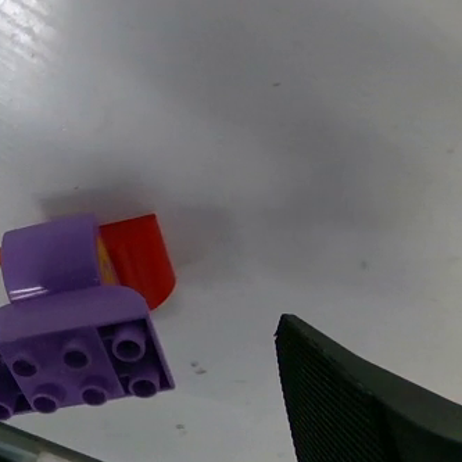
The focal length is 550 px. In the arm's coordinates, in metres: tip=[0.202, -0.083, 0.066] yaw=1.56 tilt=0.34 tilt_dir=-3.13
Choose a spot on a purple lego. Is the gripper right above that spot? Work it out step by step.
Purple lego: pixel (81, 346)
Where the gripper would land: (134, 309)
Error right in the image ~ -0.015 m
Error up in the image ~ -0.010 m
Image right, in the arm's axes = (cos(yaw), sin(yaw)) = (cos(1.56), sin(1.56)) = (0.011, 1.000)
Image up, in the arm's axes = (-sin(yaw), cos(yaw)) = (-1.000, 0.011)
Move = error right * image right + error up * image up = -0.015 * (0.011, 1.000) + (-0.010) * (-1.000, 0.011) = (0.010, -0.015) m
Goal = tip + move = (0.202, -0.083) + (0.010, -0.015) = (0.212, -0.098) m
Length of the move = sqrt(0.010**2 + (-0.015)**2) = 0.018 m
Lined up (within 0.02 m)? 0.018 < 0.02, so yes
